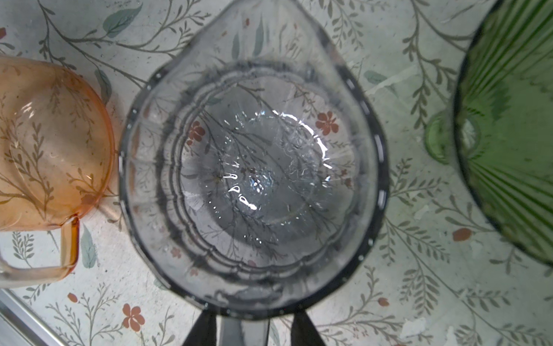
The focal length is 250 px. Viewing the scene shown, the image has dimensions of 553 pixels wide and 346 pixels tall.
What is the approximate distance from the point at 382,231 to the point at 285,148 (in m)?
0.078

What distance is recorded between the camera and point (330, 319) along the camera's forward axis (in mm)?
163

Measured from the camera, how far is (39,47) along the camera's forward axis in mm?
167

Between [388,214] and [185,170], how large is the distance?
13.4 centimetres

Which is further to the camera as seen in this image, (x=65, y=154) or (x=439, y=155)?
(x=439, y=155)

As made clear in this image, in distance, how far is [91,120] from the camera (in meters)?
0.150

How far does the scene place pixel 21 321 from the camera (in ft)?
0.566

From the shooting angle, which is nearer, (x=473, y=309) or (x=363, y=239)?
(x=363, y=239)

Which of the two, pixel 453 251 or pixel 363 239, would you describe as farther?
pixel 453 251

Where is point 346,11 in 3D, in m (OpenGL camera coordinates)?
(0.042, 0.093, -0.160)

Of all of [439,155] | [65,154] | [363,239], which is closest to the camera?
[363,239]

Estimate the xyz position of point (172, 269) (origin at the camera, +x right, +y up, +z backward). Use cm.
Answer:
(-3.2, -2.8, -7.3)

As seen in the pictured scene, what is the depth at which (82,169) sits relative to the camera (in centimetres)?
14.2

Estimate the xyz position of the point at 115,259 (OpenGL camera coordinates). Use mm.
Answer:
(-117, -58, -168)

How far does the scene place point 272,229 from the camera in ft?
0.535

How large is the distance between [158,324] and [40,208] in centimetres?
10.4

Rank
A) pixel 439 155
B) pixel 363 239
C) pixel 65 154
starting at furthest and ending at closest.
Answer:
pixel 439 155
pixel 65 154
pixel 363 239

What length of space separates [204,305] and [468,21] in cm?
19.8

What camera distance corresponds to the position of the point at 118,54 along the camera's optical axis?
0.165 meters

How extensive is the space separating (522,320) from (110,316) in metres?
0.267

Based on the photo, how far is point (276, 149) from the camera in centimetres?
16.2

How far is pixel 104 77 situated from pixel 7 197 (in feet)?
0.316

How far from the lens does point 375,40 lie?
15.9 centimetres
